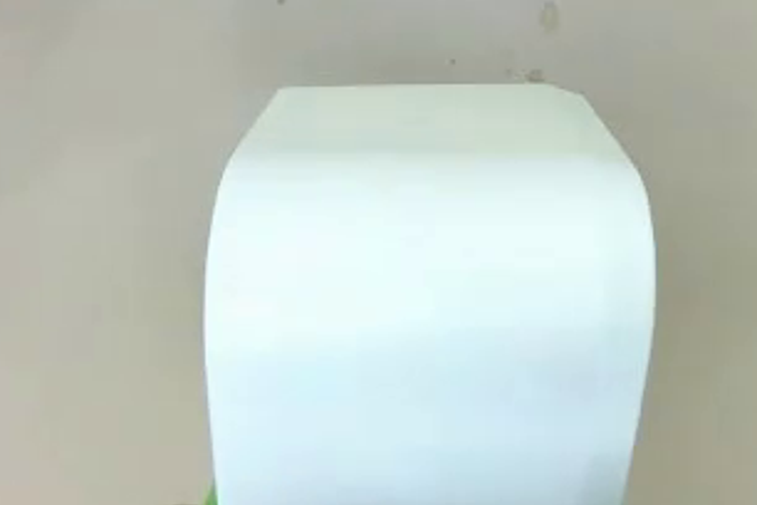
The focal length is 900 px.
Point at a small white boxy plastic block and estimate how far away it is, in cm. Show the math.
Location: (431, 253)
Opposite edges: (211, 419), (637, 419)
Size in pixels = 637 − 211 = 426 px
Actual size ≈ 4.3 cm
Depth = focal length × actual size ÷ size in pixels = 900 × 4.3 ÷ 426 = 9.1 cm
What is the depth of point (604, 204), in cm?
8.6
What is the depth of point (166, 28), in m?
0.295
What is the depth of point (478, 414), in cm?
8.6
